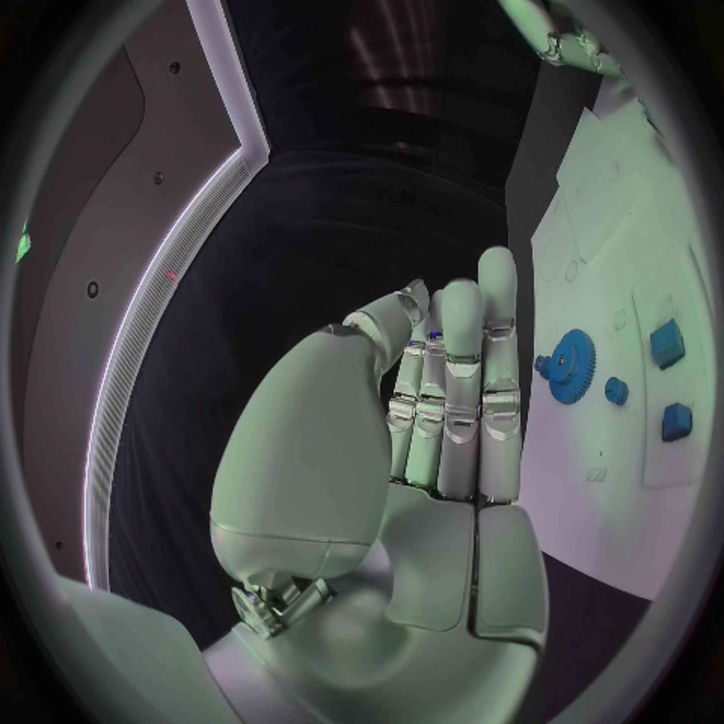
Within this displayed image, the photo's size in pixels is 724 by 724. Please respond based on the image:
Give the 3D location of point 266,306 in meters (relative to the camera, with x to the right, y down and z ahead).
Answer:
(-0.388, -0.177, 0.746)

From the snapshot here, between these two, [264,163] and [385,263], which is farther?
[264,163]

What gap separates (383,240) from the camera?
30.00 inches

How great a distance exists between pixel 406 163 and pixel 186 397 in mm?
1414

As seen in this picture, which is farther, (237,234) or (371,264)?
(237,234)

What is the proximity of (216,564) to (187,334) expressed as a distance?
822mm

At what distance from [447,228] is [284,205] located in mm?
829

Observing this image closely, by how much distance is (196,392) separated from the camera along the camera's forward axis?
684mm

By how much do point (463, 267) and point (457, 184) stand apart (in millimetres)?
461

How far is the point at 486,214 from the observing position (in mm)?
745

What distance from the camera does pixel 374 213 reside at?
0.82 m

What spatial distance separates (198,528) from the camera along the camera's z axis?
1.754ft

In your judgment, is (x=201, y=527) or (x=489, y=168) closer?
(x=201, y=527)

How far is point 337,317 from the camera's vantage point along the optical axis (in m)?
0.69

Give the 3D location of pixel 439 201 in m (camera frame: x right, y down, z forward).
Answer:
(0.337, -0.589, 0.795)

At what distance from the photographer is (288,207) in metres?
0.93

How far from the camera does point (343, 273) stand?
74.0 cm

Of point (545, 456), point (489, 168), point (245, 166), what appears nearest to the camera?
point (545, 456)

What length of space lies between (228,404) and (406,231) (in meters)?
0.87

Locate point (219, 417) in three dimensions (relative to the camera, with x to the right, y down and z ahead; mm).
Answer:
(-540, 159, 644)

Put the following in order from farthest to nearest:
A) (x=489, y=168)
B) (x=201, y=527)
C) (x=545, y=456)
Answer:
(x=489, y=168)
(x=201, y=527)
(x=545, y=456)

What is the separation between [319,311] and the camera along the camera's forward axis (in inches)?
27.77

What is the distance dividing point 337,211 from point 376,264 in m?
0.34
